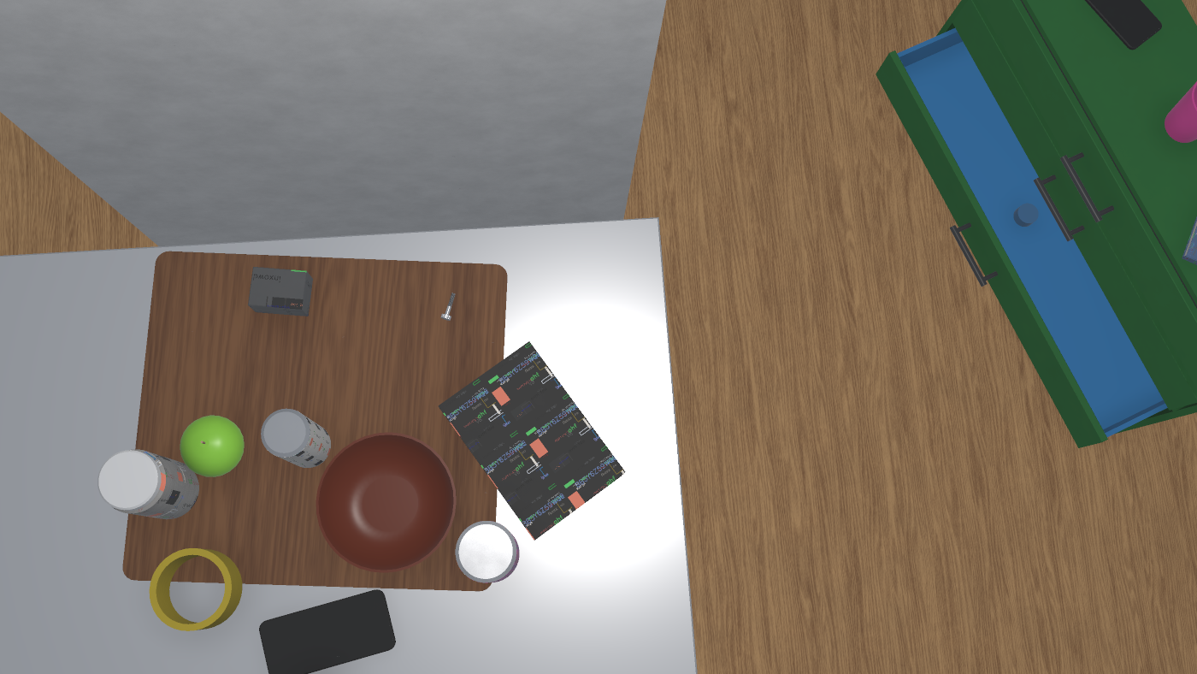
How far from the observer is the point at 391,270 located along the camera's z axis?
1.484 metres

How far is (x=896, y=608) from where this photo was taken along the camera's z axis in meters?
2.263

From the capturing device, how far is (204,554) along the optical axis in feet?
4.470

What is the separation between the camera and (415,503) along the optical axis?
1.426 m

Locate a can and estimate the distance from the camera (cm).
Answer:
(486, 552), 130.2 cm

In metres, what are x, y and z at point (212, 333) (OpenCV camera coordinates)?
(-0.466, -0.005, 1.461)

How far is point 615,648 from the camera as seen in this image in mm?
1406

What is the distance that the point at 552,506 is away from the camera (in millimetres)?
1412

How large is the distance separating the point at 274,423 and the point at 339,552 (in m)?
0.176

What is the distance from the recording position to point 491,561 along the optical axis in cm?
130.0

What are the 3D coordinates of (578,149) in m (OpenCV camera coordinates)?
(-0.031, -0.285, 1.836)

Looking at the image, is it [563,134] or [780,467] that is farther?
[780,467]

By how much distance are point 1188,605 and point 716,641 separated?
90.0 cm

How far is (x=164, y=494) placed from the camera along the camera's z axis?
4.268 feet

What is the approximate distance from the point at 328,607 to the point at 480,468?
0.774ft

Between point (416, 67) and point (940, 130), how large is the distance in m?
1.100

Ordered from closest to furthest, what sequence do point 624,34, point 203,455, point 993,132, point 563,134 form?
1. point 203,455
2. point 624,34
3. point 563,134
4. point 993,132

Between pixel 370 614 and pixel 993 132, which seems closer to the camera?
pixel 370 614

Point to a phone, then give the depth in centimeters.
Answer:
[327, 635], 138.9 centimeters
